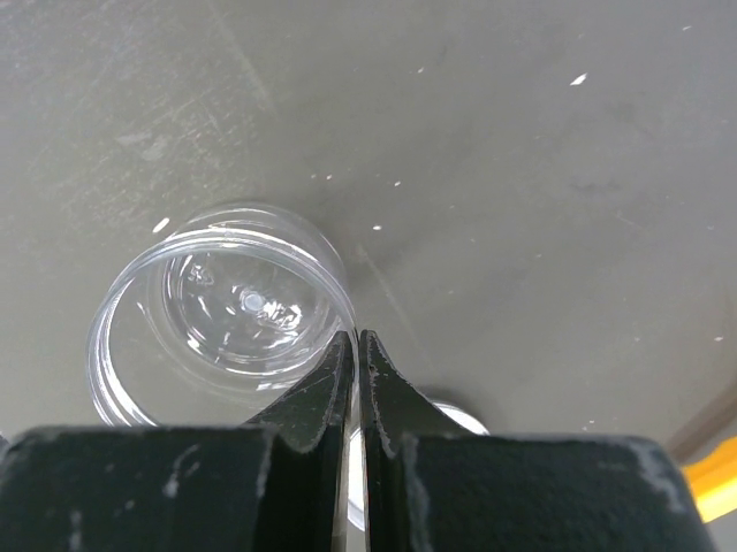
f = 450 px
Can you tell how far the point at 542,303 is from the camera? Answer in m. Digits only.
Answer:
0.22
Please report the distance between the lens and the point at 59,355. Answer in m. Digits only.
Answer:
0.19
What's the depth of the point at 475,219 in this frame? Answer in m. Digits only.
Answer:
0.20
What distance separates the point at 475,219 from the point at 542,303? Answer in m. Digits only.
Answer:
0.06
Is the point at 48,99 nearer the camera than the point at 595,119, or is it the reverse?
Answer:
point at 48,99
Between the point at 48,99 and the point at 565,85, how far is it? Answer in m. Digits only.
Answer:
0.20
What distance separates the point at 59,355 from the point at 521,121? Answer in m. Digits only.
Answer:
0.22
